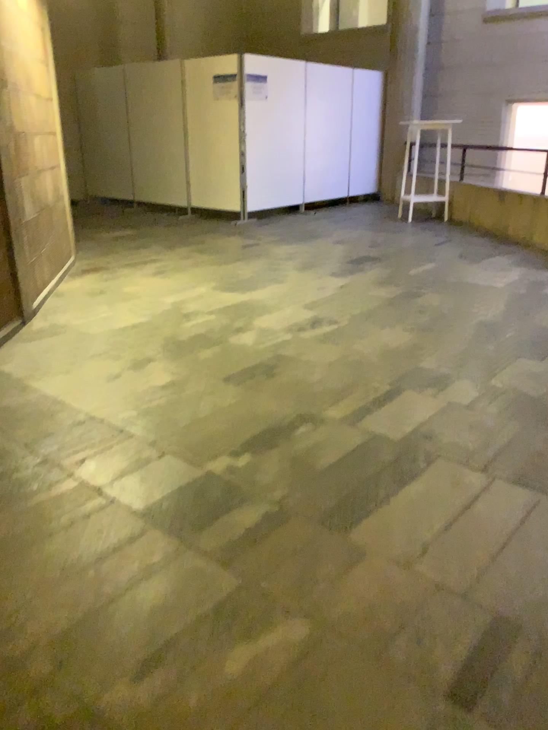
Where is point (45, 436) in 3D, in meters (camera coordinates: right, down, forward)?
(-0.84, 0.29, 2.25)

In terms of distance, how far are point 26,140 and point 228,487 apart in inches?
112

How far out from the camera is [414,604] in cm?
145

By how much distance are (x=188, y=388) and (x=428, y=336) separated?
143 centimetres

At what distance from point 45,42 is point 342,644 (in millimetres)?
4812

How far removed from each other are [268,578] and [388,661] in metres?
0.36

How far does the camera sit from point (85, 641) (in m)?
1.34

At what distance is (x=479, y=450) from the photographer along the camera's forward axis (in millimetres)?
2154

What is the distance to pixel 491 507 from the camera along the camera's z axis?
1.82 m

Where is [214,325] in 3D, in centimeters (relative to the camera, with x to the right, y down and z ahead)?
(-34, -18, 348)

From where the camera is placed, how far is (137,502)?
185 cm

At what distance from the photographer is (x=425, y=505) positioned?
1841 millimetres

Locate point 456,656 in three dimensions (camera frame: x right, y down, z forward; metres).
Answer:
(0.40, 0.65, 1.31)

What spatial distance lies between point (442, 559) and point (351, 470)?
1.59ft

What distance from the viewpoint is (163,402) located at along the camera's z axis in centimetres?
251

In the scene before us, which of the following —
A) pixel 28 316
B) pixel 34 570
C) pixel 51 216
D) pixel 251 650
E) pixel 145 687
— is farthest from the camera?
pixel 51 216

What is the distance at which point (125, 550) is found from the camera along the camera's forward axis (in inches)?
64.4

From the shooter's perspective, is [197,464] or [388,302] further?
[388,302]

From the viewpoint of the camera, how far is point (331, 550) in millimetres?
1641

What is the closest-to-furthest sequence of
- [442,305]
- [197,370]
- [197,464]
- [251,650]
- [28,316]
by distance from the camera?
[251,650] < [197,464] < [197,370] < [28,316] < [442,305]

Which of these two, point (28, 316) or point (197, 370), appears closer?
point (197, 370)

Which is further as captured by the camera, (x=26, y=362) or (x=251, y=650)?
(x=26, y=362)

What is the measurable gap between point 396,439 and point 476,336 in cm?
134
